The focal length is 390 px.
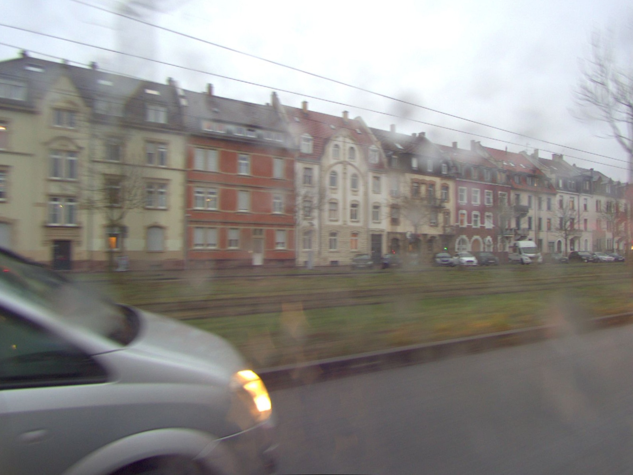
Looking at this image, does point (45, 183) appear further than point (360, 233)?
No

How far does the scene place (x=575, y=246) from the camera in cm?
6731

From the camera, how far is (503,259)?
141 feet

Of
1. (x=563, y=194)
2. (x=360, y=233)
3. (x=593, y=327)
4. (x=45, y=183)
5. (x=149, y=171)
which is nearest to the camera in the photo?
(x=593, y=327)

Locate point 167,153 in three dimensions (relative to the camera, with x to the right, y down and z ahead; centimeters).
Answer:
(-1320, -721, 3515)

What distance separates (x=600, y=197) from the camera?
71.7m

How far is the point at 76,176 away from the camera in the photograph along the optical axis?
104ft

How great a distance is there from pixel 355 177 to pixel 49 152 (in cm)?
2881

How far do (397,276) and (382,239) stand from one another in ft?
94.6

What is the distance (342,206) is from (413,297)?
110 ft

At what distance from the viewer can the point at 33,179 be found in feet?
99.5

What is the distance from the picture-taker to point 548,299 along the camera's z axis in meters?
9.22

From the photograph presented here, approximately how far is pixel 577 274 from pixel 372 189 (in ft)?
92.1

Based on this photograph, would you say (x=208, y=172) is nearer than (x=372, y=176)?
Yes

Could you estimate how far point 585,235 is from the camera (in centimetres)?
6889

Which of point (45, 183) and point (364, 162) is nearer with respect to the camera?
point (45, 183)

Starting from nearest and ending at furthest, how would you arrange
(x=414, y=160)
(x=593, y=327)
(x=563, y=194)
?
(x=593, y=327)
(x=414, y=160)
(x=563, y=194)

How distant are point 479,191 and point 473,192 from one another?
3.07 ft

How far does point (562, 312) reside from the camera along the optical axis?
756 cm

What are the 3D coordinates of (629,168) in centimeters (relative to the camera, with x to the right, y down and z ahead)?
(899, -189, 1093)

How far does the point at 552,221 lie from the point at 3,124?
2827 inches

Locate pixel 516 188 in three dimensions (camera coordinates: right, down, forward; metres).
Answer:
(31.01, -7.33, 59.32)

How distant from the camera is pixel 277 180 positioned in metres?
40.2
